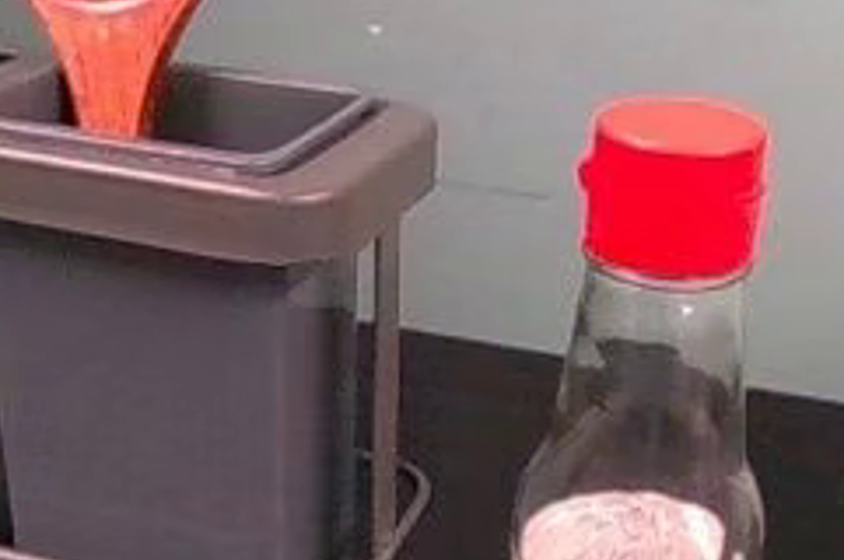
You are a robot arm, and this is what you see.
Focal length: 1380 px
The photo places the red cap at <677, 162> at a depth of 21.3 cm.
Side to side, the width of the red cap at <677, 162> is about 2.8 cm.
